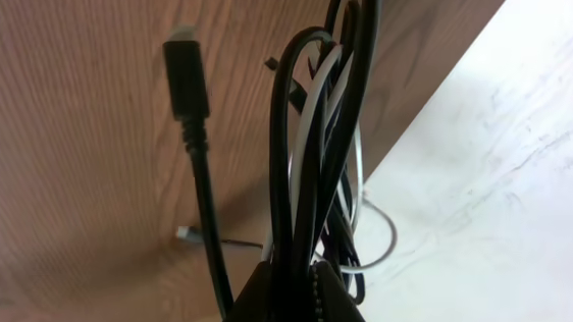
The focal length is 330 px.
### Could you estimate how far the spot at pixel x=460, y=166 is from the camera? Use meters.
Roughly 0.421 meters

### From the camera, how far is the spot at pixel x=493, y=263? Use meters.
Roughly 0.400 meters

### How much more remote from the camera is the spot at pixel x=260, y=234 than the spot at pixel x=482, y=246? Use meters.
Roughly 0.183 meters

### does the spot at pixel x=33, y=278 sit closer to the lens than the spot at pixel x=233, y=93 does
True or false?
False

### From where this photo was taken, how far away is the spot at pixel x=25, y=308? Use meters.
Roughly 0.472 meters

